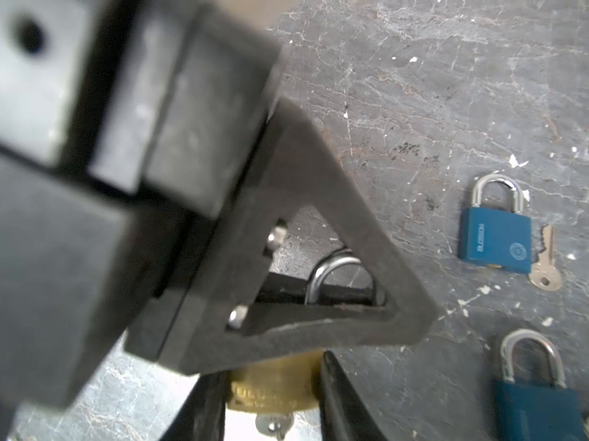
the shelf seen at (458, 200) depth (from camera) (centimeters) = Not found.
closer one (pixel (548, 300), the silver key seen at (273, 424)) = silver key seen at (273, 424)
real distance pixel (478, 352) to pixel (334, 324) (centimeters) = 15.0
